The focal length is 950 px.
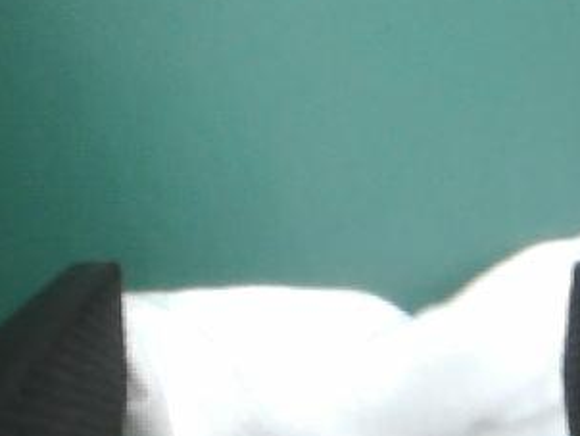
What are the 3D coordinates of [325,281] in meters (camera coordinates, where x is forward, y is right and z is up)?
(0.193, 0.007, -0.012)

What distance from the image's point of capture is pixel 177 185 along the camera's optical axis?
0.19 m

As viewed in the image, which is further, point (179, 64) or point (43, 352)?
point (179, 64)

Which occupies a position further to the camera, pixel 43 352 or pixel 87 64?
pixel 87 64

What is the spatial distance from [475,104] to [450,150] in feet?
0.04

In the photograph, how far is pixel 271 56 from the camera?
0.651 ft

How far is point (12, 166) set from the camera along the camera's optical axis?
0.635 ft

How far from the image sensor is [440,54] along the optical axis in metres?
0.20

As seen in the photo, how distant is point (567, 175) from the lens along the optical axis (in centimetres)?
19.7

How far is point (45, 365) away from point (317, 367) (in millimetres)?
97

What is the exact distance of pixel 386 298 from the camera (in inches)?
7.60

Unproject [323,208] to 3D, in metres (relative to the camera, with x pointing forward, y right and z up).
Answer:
(0.195, 0.007, 0.002)

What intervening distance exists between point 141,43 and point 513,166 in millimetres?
82

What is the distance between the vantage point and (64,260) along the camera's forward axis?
0.629ft

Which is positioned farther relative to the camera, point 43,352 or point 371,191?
point 371,191

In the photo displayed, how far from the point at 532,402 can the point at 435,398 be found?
0.76 inches

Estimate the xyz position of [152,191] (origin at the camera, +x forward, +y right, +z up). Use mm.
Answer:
(194, -28, 6)

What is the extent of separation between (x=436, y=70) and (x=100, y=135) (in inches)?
2.81

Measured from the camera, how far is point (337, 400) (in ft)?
0.61

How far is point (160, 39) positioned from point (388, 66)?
0.160 ft

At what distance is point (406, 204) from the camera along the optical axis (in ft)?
0.64
